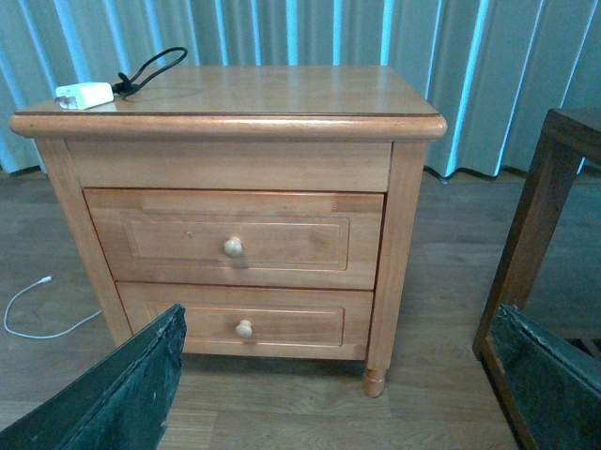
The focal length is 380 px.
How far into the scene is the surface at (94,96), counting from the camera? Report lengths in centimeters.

42.6

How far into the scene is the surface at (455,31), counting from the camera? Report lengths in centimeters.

117.0

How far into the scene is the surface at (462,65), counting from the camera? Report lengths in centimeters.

120.4

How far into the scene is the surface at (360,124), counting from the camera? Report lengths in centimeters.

38.6

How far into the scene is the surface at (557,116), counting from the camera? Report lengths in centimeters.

47.6

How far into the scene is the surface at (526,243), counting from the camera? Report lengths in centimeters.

56.9

